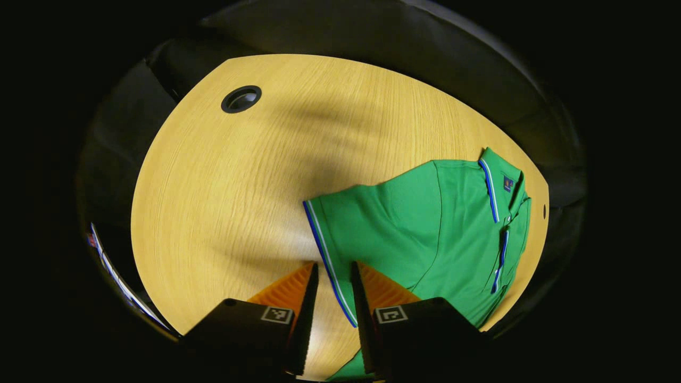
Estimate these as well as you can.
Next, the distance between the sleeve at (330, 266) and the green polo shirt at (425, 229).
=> Approximately 99 millimeters.
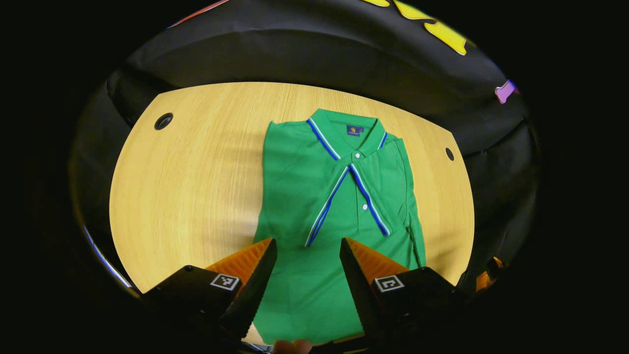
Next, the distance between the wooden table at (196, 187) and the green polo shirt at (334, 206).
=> Approximately 229 millimeters.
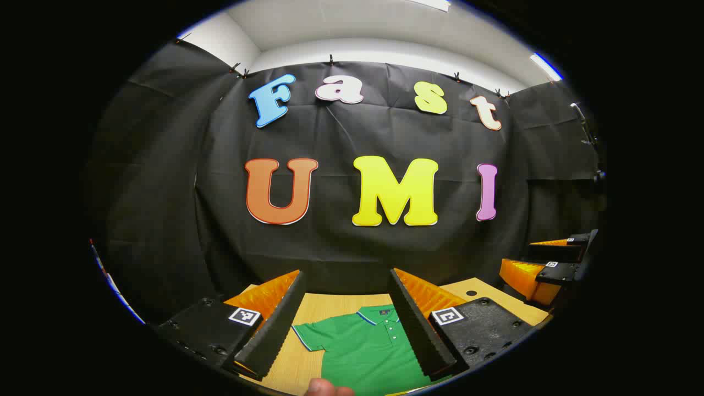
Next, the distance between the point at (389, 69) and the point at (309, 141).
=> Approximately 664 millimeters.
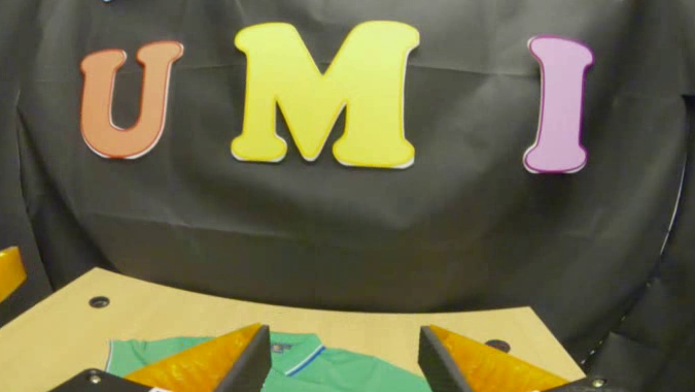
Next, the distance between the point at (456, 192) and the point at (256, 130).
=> Approximately 403 millimeters.
